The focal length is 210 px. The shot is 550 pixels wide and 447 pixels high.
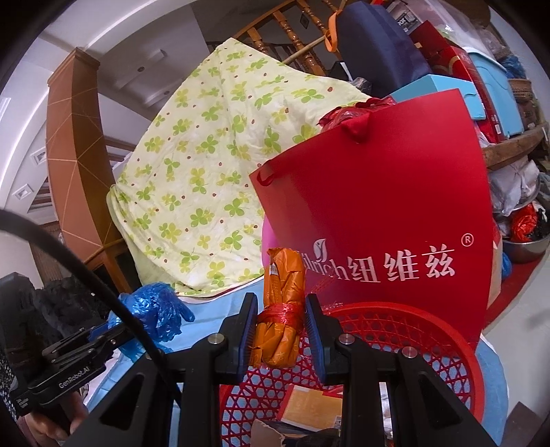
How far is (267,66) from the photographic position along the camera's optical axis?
733 millimetres

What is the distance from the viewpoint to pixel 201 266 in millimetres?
951

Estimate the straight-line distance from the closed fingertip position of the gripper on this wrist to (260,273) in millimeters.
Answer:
780

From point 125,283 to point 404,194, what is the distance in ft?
4.280

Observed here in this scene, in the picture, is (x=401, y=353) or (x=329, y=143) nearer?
(x=401, y=353)

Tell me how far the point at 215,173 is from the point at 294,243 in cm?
86.0

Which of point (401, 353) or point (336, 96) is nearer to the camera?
point (401, 353)

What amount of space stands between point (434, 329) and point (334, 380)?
15.5 centimetres

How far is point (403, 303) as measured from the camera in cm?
20.6

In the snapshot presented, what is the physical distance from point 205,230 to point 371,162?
3.250ft

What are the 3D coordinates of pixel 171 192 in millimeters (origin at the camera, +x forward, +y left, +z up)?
(1024, 588, 274)

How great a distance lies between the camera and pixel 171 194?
40.35 inches

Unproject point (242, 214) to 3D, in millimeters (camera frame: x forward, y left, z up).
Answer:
(1030, 179, 139)

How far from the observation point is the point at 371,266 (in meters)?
0.214

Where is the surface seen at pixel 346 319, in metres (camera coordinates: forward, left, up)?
(0.227, -0.079, -0.090)

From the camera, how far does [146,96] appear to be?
7.086 ft

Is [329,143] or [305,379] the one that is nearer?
[329,143]

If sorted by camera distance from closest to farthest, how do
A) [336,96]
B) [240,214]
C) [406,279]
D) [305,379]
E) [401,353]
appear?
[401,353] → [406,279] → [305,379] → [336,96] → [240,214]

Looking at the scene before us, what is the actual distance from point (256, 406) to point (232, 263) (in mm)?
785

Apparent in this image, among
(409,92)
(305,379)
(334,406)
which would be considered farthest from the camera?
(409,92)

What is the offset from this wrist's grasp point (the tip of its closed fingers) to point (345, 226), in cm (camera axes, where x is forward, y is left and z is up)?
(8.1, -6.8, 5.3)

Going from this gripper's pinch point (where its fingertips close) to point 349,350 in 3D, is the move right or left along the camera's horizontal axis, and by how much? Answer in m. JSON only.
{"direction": "right", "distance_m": 0.026}

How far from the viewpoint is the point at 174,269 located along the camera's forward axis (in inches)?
37.03

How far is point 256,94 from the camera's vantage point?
70.3 cm

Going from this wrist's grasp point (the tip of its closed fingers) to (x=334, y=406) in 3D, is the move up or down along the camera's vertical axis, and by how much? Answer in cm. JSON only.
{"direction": "down", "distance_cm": 12.2}

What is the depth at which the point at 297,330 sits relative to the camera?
0.348 feet

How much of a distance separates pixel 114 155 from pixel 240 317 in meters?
4.526
